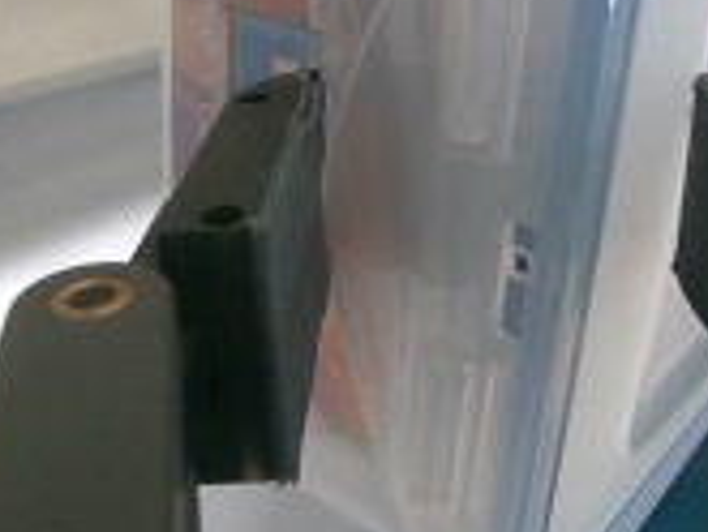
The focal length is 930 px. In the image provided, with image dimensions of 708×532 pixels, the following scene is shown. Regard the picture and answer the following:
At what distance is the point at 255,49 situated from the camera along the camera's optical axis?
0.493ft

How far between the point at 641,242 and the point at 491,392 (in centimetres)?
3.4

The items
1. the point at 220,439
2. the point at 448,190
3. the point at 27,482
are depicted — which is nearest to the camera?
the point at 27,482

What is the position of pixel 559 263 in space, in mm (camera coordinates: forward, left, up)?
(116, -26, 0)

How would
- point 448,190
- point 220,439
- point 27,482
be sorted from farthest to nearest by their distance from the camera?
point 448,190 → point 220,439 → point 27,482

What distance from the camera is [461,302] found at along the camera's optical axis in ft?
0.426

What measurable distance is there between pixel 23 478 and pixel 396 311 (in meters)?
0.084

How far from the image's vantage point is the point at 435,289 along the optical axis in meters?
0.133

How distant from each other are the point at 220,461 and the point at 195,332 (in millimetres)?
13

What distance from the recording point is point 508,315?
0.124 meters

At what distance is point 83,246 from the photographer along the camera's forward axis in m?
0.284

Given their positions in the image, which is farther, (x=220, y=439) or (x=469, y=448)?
(x=469, y=448)

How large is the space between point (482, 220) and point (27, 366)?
0.065 metres

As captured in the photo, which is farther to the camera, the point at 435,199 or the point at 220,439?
the point at 435,199

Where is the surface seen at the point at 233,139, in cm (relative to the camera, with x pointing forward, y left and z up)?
(10.1, 1.3, 1.4)

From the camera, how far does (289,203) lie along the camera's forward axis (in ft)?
0.312

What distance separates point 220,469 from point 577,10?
6.1 cm

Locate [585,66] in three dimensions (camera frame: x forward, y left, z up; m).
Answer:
(0.103, -0.026, 0.023)

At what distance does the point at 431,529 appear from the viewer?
150mm

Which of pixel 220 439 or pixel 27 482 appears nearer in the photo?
pixel 27 482

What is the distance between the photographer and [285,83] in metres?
0.120

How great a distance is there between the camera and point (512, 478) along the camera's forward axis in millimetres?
134
